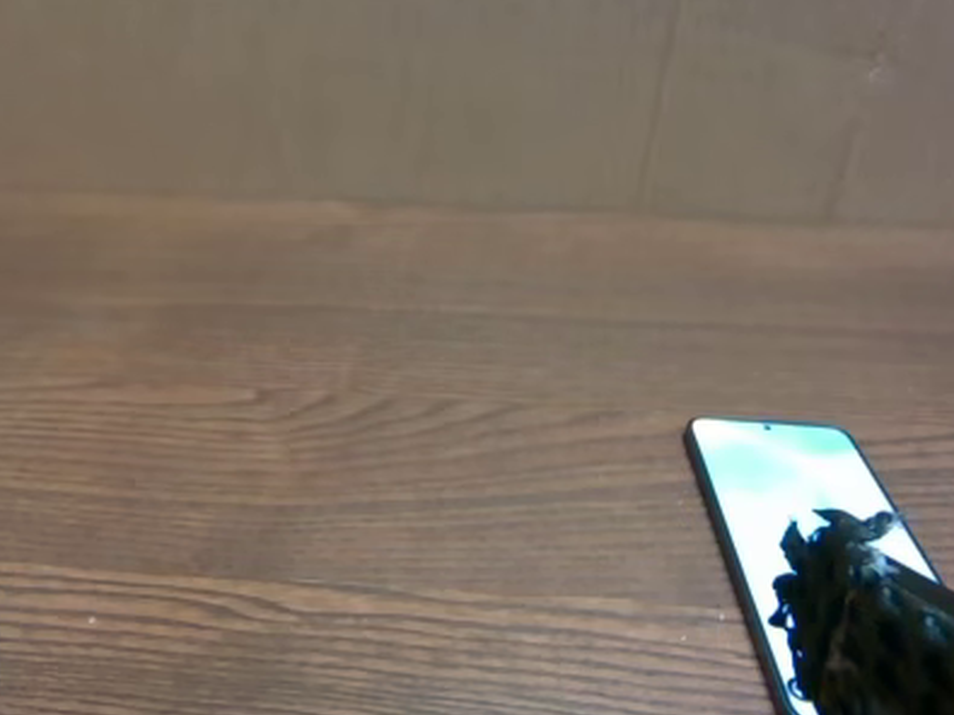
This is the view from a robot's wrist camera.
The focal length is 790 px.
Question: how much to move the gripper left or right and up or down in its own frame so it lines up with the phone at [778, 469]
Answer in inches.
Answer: Shift 7.2 in to the right and 5.7 in down.

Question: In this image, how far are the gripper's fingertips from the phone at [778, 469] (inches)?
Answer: Around 12.3 in, I'd say.

